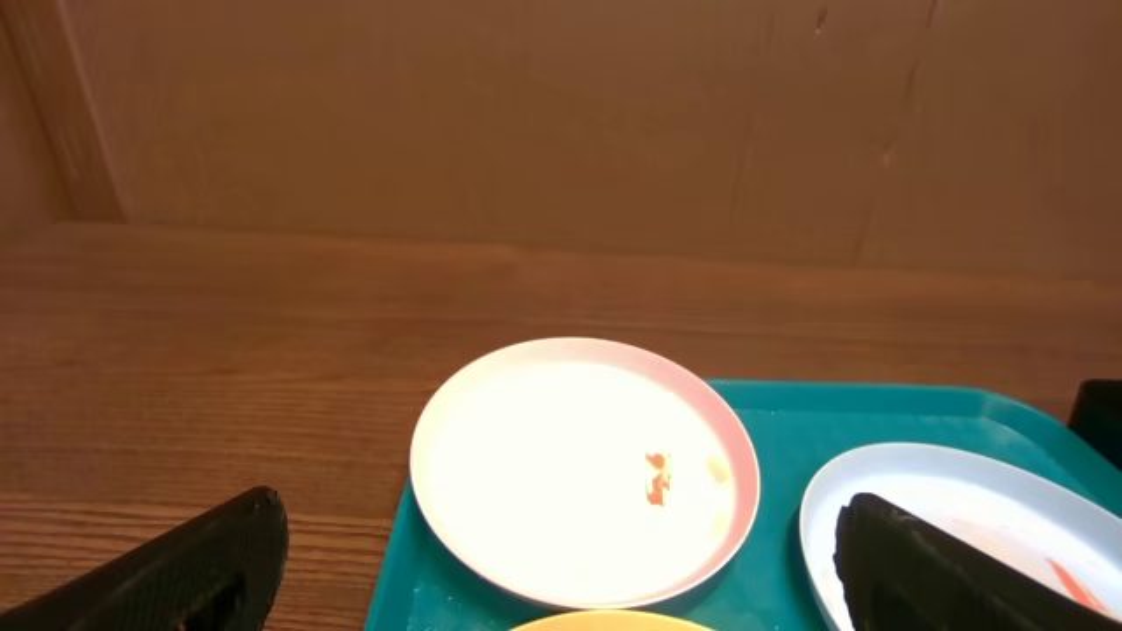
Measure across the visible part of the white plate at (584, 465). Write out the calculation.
Real size ≈ 18.3 cm
Edge pixels: (411, 472), (758, 472)
Size in pixels = 758 - 411 = 347 px
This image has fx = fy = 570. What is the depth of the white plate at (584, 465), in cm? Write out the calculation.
Distance = focal length · real size / size in pixels = 570 · 18.3 / 347 = 30.1 cm
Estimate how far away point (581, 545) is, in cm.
28.3
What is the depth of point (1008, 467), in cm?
32.2
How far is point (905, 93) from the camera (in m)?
0.543
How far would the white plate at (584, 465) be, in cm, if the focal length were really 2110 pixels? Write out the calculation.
Distance = focal length · real size / size in pixels = 2110 · 18.3 / 347 = 111.3 cm
